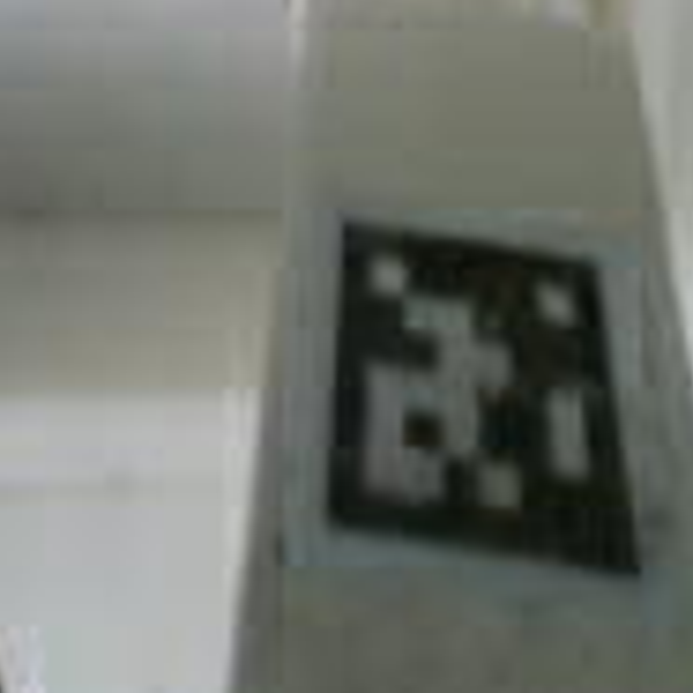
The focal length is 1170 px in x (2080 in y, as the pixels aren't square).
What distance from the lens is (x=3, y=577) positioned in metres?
0.136

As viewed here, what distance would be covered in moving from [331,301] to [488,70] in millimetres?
23

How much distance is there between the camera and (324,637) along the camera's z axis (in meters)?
0.074

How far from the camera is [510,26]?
0.106 m

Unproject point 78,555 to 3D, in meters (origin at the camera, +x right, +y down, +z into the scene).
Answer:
(-0.030, 0.013, 0.136)

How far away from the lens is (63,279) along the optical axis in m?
0.143

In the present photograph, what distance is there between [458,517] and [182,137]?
0.079 metres

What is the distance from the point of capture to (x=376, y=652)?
0.073 meters

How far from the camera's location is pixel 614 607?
7.6 cm

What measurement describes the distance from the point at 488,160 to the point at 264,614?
33 millimetres

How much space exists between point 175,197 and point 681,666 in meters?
0.091

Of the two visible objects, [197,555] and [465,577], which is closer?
[465,577]

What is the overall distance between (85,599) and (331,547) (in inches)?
2.68

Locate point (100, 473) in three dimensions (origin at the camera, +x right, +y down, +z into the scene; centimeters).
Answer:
(-2.7, 0.8, 13.3)

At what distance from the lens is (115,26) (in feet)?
0.473

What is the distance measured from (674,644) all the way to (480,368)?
0.060 ft

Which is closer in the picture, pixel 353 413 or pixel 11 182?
pixel 353 413

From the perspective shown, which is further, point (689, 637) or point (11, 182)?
point (11, 182)

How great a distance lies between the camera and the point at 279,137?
5.92 inches

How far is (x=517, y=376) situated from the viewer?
8.5cm

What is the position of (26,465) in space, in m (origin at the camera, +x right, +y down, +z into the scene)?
(-0.035, 0.007, 0.132)
